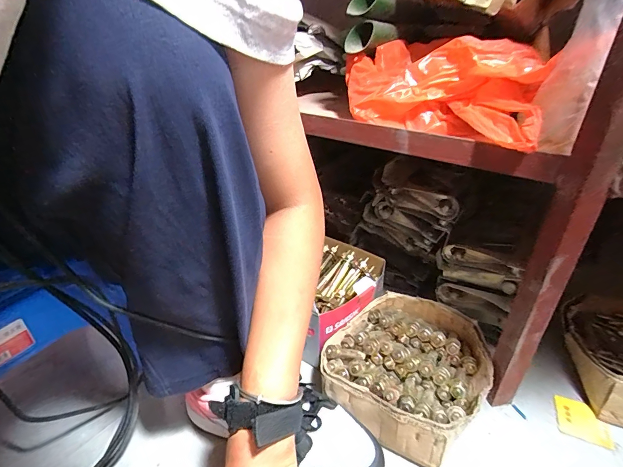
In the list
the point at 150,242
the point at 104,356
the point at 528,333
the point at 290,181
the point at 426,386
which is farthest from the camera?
the point at 104,356

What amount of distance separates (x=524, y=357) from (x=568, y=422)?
0.111 meters

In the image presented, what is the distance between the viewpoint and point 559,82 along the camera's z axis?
374 mm

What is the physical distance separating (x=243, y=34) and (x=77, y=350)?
0.551 meters

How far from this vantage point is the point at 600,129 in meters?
0.310

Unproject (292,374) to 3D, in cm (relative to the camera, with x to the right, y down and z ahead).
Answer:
(-1.6, 12.0, 30.4)

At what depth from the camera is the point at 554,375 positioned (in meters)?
0.505

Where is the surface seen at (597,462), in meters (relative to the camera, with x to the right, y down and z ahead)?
(0.324, 0.259, 0.404)

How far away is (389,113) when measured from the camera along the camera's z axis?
439mm

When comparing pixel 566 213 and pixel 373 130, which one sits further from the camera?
pixel 373 130

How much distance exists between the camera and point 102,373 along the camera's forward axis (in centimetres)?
51.0

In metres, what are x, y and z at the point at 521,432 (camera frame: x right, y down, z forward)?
(0.259, 0.246, 0.440)

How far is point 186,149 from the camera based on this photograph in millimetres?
195

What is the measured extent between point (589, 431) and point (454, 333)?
0.183m

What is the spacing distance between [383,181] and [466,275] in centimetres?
19.2

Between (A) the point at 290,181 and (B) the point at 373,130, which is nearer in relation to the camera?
(A) the point at 290,181

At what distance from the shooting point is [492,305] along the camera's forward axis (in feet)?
1.734

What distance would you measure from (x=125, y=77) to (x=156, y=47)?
20mm

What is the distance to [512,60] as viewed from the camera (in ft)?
1.275

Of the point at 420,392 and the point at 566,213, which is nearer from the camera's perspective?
the point at 566,213

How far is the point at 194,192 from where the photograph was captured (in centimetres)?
21.3

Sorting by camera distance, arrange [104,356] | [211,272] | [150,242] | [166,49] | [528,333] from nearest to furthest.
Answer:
[166,49] < [150,242] < [211,272] < [528,333] < [104,356]

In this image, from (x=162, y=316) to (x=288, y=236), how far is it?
0.120 m
